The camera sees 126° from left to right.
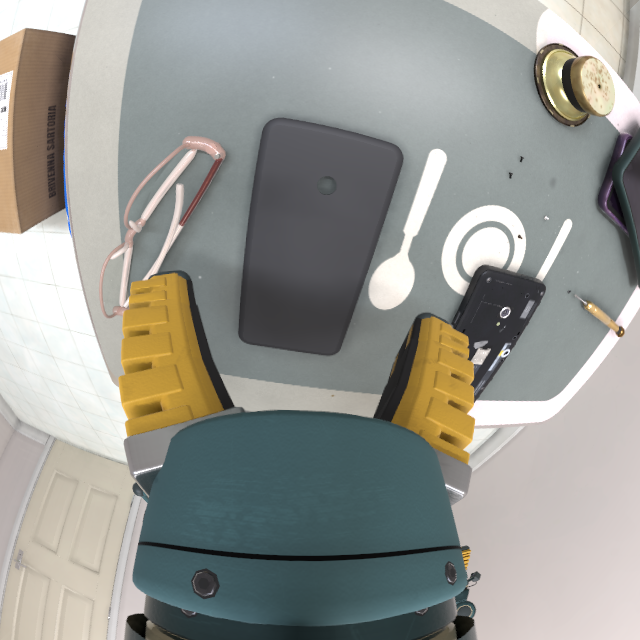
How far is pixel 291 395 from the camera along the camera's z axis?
24.7cm

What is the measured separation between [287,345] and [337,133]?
14.0cm

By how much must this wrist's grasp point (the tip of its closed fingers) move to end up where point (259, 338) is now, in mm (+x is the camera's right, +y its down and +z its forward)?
(-35, 9, 82)

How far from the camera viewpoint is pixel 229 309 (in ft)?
0.627

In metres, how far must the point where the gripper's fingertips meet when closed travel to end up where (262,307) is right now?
0.074

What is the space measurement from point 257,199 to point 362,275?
7.5 centimetres

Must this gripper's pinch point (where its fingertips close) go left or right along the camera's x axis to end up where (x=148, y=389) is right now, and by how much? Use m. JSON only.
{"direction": "left", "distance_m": 0.033}

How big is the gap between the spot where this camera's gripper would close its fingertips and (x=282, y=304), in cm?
6.9

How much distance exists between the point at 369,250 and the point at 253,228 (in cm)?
6.7

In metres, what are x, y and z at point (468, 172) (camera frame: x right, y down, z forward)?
(0.085, -0.085, 0.138)

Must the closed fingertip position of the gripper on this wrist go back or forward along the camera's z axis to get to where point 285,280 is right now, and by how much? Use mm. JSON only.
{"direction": "forward", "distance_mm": 55}

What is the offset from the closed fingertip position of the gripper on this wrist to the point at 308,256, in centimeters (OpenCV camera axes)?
(0.1, -4.0, 4.6)

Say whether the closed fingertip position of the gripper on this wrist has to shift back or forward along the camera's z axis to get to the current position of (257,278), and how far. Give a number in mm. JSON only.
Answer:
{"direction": "forward", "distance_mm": 54}

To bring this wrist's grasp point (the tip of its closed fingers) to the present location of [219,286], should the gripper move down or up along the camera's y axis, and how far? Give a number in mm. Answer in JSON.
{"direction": "up", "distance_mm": 25}

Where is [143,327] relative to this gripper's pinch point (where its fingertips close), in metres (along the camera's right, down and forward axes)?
(-0.044, -0.002, -0.043)

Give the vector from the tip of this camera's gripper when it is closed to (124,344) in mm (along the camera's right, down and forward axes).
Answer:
(-46, 3, -51)

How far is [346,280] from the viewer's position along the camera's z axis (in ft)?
0.573

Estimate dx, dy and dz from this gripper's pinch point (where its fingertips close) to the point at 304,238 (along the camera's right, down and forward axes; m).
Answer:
(-0.001, -0.049, 0.040)

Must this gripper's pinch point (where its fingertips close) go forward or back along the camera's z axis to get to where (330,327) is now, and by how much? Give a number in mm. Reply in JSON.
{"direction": "forward", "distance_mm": 78}

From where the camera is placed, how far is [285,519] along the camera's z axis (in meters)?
0.031
